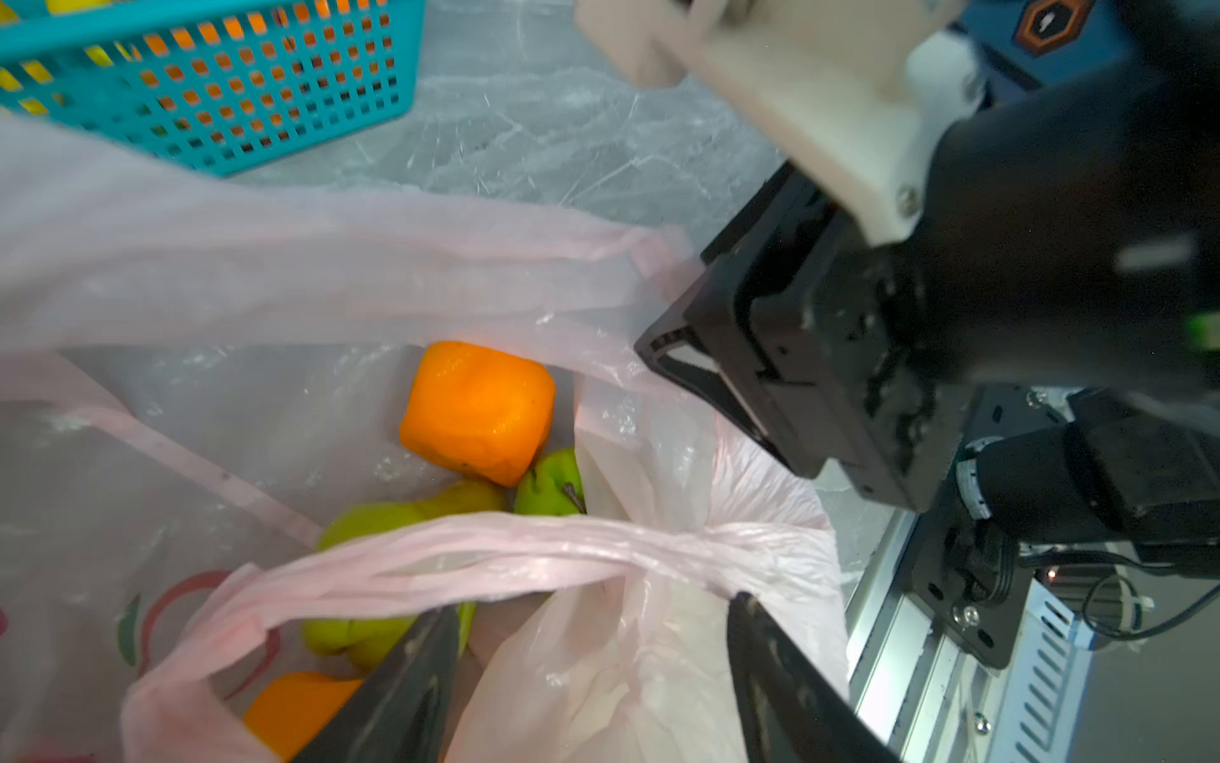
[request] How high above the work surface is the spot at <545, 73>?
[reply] 0.0 cm
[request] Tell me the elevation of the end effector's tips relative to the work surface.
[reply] 14.0 cm
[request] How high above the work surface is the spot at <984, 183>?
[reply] 20.1 cm
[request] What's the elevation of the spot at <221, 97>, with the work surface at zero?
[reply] 5.5 cm
